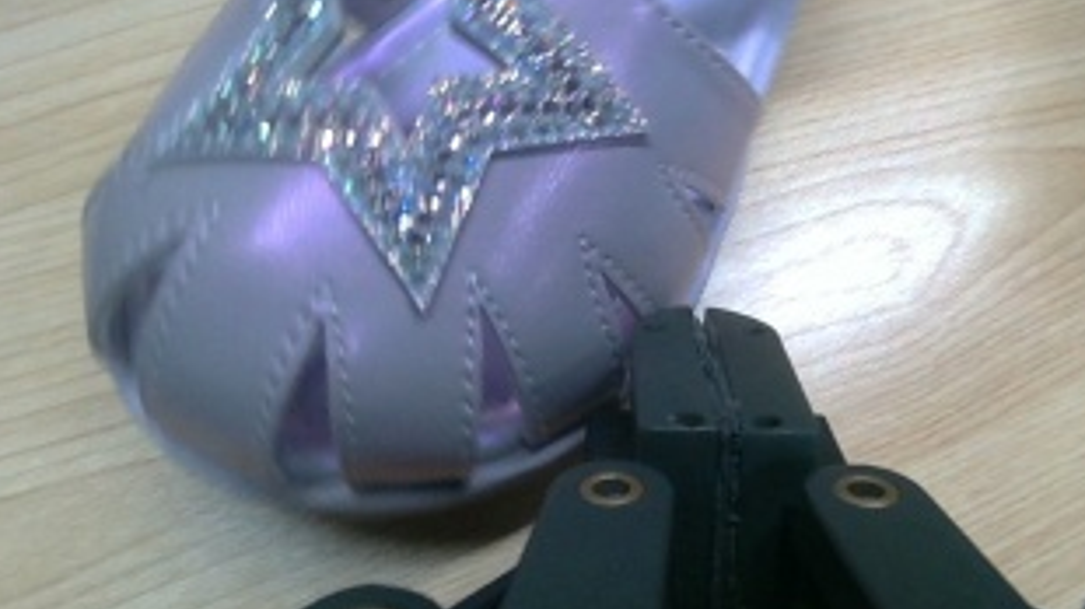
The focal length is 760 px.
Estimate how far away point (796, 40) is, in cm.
14.8
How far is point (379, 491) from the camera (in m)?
0.095
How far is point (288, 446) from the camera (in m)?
0.087
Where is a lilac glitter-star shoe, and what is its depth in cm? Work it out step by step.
Position in the image: (407, 201)
Edge pixels: (85, 239), (715, 239)
Span in the image = 715 - 85 = 630 px
Real span ≈ 7.6 cm
Depth = focal length × real span / span in the image = 760 × 7.6 / 630 = 9.2 cm
